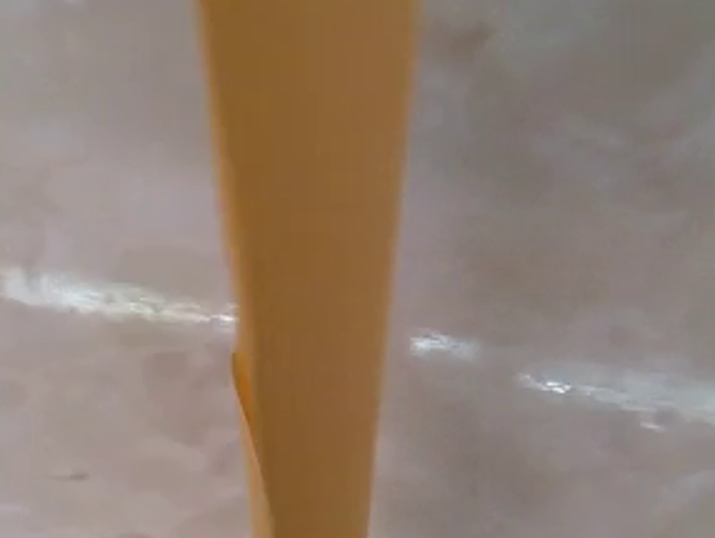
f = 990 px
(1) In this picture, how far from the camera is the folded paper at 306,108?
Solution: 21.9 cm
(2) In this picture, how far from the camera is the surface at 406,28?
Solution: 21.3 cm
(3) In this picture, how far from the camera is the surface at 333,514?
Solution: 21.7 cm
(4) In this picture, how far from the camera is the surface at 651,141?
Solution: 20.8 cm
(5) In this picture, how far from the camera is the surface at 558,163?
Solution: 20.7 cm
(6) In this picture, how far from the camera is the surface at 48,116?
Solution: 20.5 cm
